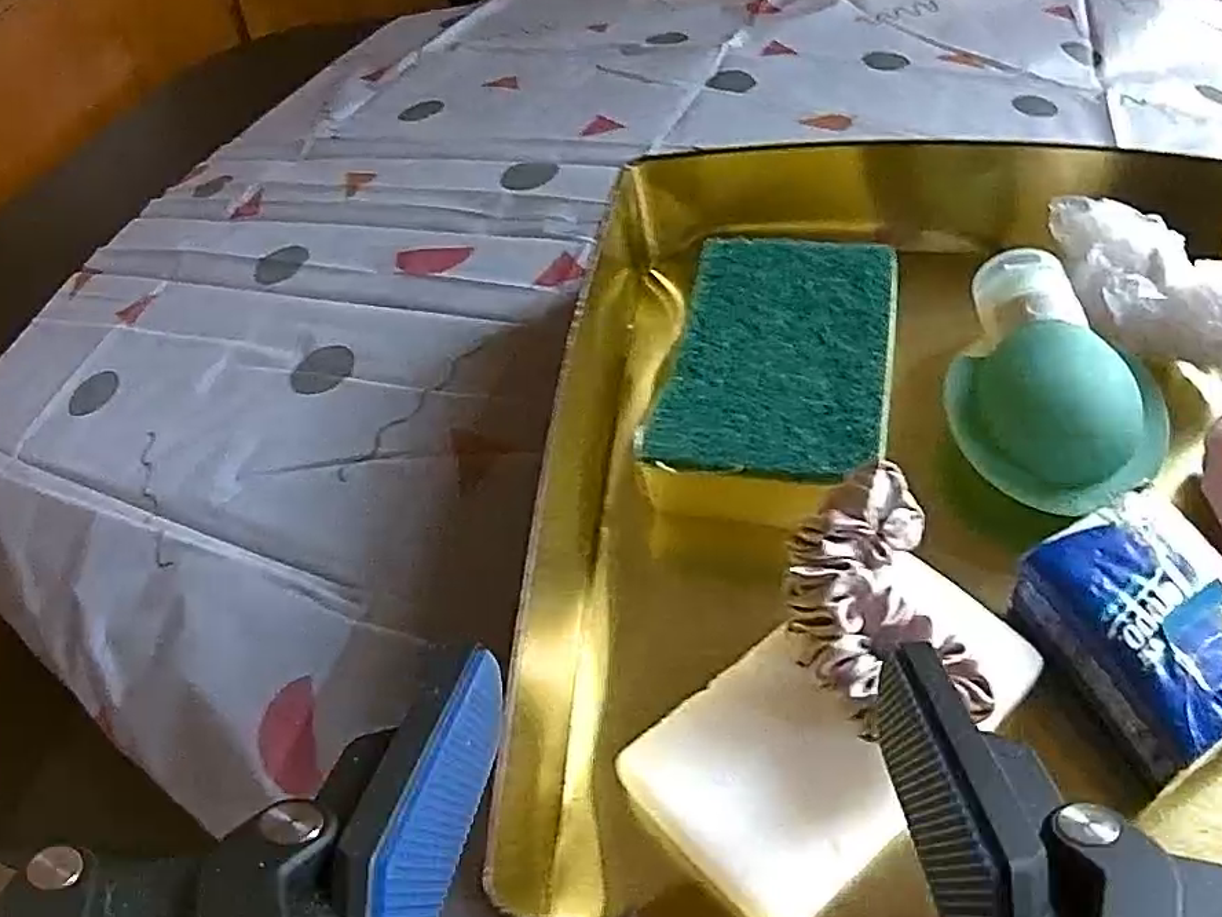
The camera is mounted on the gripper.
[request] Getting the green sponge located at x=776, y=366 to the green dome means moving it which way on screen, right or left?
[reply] right
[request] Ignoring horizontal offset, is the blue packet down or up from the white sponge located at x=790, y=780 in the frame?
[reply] up
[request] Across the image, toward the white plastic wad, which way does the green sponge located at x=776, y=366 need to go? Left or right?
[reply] right
